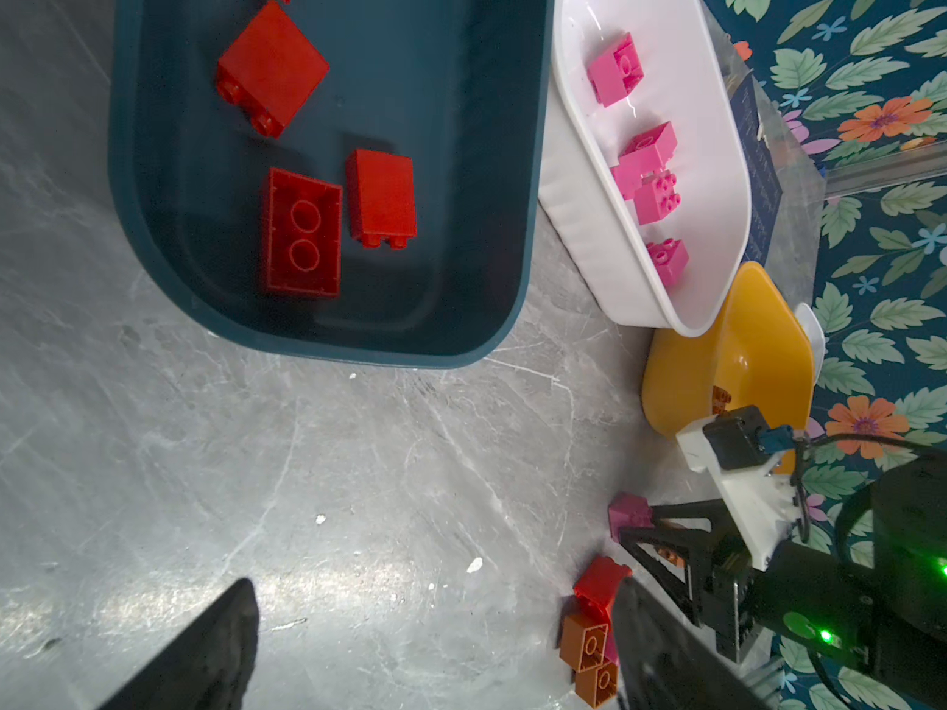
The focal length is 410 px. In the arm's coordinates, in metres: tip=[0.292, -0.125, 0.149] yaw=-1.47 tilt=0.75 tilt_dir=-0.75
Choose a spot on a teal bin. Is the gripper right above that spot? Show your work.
Teal bin: at (128, 190)
Going straight down, the gripper lands at: (293, 473)
Offset right in the image ≈ -0.062 m
Offset up in the image ≈ 0.097 m
Image right, in the arm's axes = (cos(yaw), sin(yaw)) = (cos(-1.47), sin(-1.47)) = (0.101, -0.995)
Image up, in the arm's axes = (-sin(yaw), cos(yaw)) = (0.995, 0.101)
Move = offset right · image right + offset up · image up = -0.062 · (0.101, -0.995) + 0.097 · (0.995, 0.101) = (0.090, 0.071) m
Goal = tip + move = (0.292, -0.125) + (0.090, 0.071) = (0.382, -0.054) m
Distance to move = √(0.090² + 0.071²) = 0.115 m
Lined up (within 0.02 m)? 0.115 ≥ 0.02, so no
